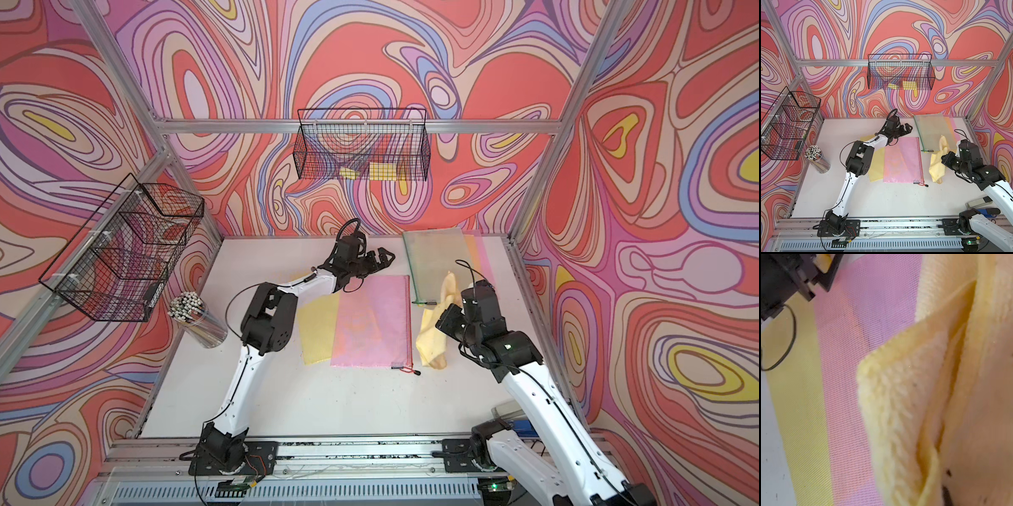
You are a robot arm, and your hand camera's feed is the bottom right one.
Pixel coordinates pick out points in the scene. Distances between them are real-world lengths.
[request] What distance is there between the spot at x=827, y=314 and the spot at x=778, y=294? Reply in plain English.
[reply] Straight-line distance, the spot at x=827, y=314 to the spot at x=778, y=294: 143 mm.
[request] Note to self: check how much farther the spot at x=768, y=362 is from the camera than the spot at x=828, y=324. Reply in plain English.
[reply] The camera's distance to the spot at x=768, y=362 is greater than its distance to the spot at x=828, y=324 by 106 mm.
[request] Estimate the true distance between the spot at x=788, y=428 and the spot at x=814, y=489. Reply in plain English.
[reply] In the real scene, the spot at x=788, y=428 and the spot at x=814, y=489 are separated by 112 mm, point to point.
